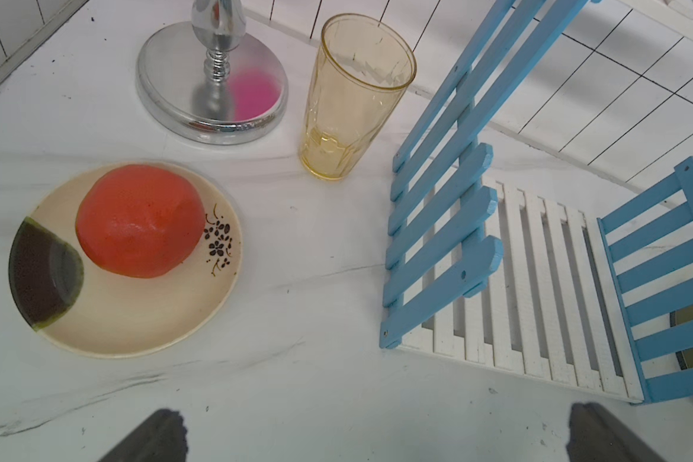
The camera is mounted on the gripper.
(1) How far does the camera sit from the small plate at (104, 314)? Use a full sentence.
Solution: From the lens, the small plate at (104, 314) is about 28.1 centimeters away.
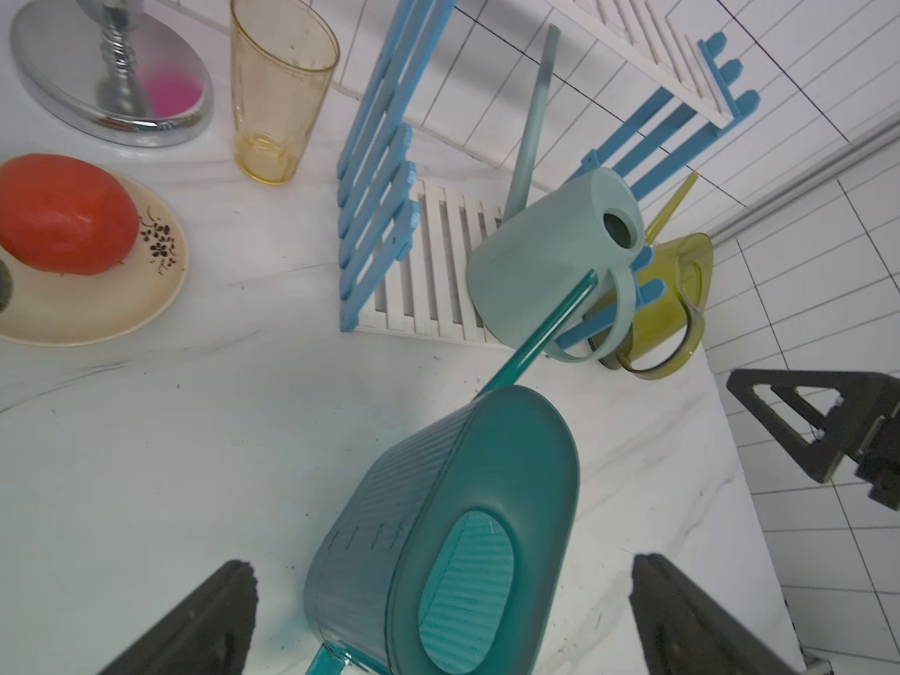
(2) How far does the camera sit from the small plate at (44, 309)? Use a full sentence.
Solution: From the lens, the small plate at (44, 309) is about 28.0 centimeters away.
